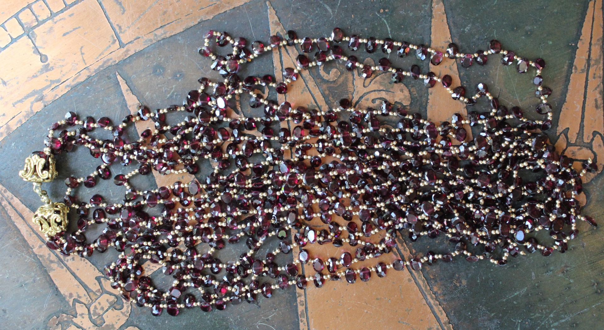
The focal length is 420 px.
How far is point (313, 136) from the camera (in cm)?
17.1
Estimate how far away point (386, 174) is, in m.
0.17
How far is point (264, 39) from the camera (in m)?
0.17
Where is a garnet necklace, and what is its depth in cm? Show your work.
Position in the image: (310, 179)
Endpoints: (44, 201), (594, 163)
Apparent span = √((594 - 44)² + (201 - 163)²) = 551 px
Actual span ≈ 22.3 cm
Distance from the camera = focal length × actual span / apparent span = 420 × 22.3 / 551 = 17.0 cm
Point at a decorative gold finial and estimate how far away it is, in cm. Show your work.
Position in the image: (49, 214)
Endpoints: (37, 182), (57, 233)
Apparent span = √((57 - 37)² + (233 - 182)²) = 55 px
Actual span ≈ 2.2 cm
Distance from the camera = focal length × actual span / apparent span = 420 × 2.2 / 55 = 16.8 cm
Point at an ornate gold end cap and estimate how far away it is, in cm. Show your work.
Position in the image: (38, 168)
Endpoints: (19, 173), (53, 164)
Apparent span = √((53 - 19)² + (173 - 164)²) = 35 px
Actual span ≈ 1.5 cm
Distance from the camera = focal length × actual span / apparent span = 420 × 1.5 / 35 = 18.0 cm
